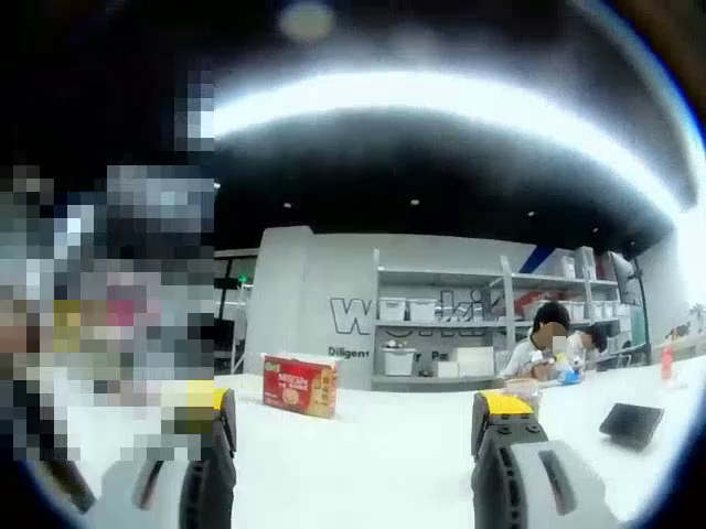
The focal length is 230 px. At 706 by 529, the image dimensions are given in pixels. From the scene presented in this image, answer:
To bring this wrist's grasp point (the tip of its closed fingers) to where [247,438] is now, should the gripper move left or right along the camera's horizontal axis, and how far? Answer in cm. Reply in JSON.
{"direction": "left", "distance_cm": 23.6}

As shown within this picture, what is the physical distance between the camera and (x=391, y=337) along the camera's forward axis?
2.806m

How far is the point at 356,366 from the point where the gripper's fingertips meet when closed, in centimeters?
283.9

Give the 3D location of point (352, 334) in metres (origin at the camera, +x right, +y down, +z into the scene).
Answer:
(-0.028, 0.621, 2.920)

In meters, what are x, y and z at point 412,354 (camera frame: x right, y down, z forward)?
(0.565, 0.680, 2.193)

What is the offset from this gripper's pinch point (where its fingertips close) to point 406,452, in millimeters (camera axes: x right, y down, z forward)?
(96, 291, 259)

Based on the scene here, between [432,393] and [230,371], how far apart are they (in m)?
2.456

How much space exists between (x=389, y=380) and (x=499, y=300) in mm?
1847

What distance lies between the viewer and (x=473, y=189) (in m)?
2.263

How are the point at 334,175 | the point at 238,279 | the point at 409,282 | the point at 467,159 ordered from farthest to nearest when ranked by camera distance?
the point at 238,279 → the point at 409,282 → the point at 334,175 → the point at 467,159

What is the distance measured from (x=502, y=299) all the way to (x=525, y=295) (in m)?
0.414

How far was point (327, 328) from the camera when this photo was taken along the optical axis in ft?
9.764

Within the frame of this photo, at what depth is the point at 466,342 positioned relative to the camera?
2664mm

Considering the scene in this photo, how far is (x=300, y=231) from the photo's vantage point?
3.160 metres

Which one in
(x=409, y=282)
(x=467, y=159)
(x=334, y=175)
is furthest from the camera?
(x=409, y=282)

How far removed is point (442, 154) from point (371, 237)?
1597 millimetres

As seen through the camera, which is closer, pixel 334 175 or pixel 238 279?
pixel 334 175

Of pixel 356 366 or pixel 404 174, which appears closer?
pixel 404 174

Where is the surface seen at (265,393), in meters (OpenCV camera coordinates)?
(-0.294, 0.358, 0.672)

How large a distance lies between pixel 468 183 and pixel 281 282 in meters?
2.583

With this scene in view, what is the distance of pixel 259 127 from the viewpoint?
1693mm

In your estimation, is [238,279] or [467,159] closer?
[467,159]

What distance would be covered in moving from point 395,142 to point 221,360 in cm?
310.7

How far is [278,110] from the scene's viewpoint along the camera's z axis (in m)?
1.262

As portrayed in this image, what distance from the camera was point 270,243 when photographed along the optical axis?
3.159 metres

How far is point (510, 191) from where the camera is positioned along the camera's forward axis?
84.06 inches

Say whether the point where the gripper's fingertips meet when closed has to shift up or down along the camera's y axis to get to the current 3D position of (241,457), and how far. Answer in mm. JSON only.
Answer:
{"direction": "down", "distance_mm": 243}
